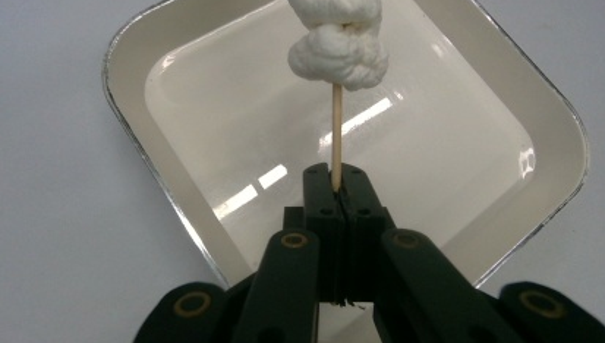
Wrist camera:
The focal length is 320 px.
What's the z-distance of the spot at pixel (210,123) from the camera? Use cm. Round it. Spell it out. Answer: thirteen centimetres
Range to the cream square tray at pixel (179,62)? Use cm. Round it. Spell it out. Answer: thirteen centimetres
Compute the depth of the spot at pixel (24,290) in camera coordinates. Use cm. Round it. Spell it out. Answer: eleven centimetres
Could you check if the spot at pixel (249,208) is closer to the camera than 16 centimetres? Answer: yes
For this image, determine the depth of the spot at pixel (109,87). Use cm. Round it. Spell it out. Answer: eleven centimetres
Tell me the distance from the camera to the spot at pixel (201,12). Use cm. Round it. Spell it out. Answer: thirteen centimetres
